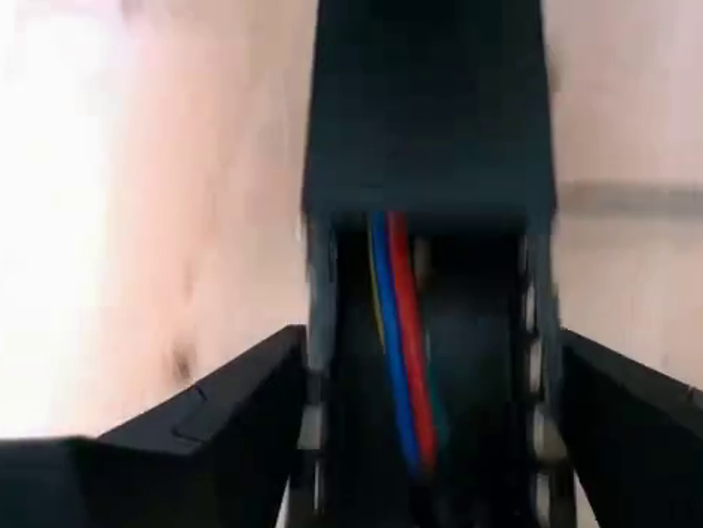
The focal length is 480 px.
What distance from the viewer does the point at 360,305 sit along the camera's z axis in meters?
0.11

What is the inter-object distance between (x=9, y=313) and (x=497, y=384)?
0.15 m

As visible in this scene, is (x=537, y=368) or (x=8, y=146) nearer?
(x=537, y=368)

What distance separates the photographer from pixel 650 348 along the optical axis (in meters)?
0.13

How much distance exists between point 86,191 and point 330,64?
0.11 meters

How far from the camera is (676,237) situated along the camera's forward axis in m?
0.14

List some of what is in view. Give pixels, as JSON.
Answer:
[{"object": "cables", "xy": [402, 354]}]

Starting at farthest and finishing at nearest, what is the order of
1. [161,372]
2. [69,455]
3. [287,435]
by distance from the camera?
[161,372]
[287,435]
[69,455]

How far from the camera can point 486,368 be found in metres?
0.11

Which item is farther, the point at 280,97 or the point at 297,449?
the point at 280,97

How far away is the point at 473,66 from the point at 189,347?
11.2 centimetres

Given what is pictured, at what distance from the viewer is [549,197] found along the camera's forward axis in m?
0.10

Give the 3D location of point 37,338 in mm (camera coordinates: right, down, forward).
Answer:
(-98, 23, 157)

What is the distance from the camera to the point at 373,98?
0.11 metres

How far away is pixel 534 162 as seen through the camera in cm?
9.7

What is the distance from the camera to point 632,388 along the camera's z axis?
0.236 feet

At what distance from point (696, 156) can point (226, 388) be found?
0.523 ft

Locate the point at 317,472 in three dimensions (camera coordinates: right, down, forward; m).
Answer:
(-0.006, 0.040, 0.092)
